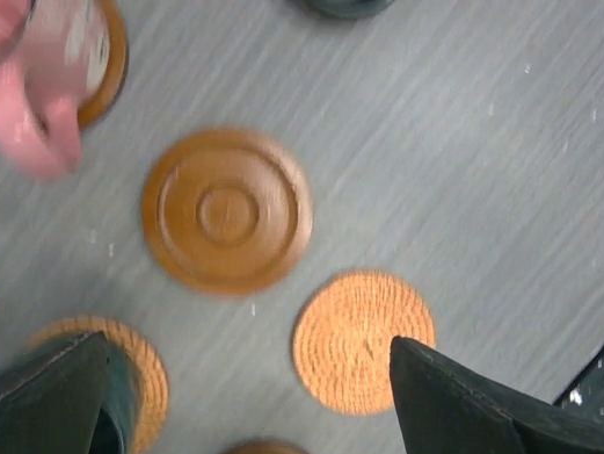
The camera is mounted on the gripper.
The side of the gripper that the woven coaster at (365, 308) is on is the right.
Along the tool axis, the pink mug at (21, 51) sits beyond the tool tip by twelve centimetres.
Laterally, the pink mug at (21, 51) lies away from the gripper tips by nine centimetres left.
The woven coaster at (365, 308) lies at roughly thirty-four centimetres from the camera.
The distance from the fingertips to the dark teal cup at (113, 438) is fourteen centimetres.
